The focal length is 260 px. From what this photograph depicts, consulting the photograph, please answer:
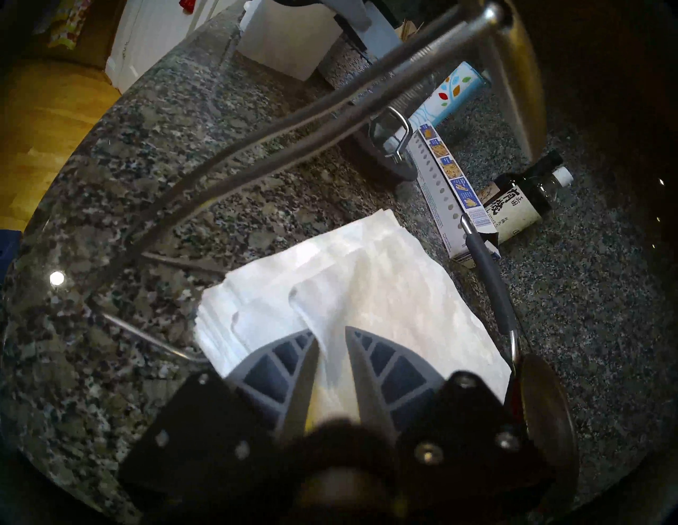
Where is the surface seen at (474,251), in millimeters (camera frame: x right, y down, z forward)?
(165, -11, 293)

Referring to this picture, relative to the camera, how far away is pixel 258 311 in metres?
0.108

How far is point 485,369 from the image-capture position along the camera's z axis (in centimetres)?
18.6

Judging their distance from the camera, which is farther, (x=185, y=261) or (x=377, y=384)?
(x=185, y=261)

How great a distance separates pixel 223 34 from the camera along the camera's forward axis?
0.362 meters

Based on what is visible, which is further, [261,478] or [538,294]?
[538,294]

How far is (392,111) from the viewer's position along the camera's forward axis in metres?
0.358

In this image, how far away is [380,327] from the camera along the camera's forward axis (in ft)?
0.472

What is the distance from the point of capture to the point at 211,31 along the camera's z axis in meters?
0.346

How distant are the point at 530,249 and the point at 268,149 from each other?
0.488 meters

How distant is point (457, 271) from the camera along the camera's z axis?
376mm

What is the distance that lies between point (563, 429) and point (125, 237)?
52.1cm

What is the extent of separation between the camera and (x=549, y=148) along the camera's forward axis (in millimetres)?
444

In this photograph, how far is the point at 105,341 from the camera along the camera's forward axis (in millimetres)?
101

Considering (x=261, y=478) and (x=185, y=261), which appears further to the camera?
(x=185, y=261)

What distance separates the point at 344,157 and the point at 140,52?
63.97 inches

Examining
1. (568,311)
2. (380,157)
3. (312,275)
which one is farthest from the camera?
(568,311)

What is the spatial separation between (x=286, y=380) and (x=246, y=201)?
157 millimetres

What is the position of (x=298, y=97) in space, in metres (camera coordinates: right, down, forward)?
(-0.055, -0.250, 0.374)

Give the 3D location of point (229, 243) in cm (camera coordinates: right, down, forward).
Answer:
(-7.0, -1.1, 17.0)

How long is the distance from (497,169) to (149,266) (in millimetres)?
655

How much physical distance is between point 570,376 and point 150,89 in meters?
0.666

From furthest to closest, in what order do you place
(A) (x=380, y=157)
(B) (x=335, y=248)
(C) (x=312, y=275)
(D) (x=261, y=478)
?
(A) (x=380, y=157) → (B) (x=335, y=248) → (C) (x=312, y=275) → (D) (x=261, y=478)
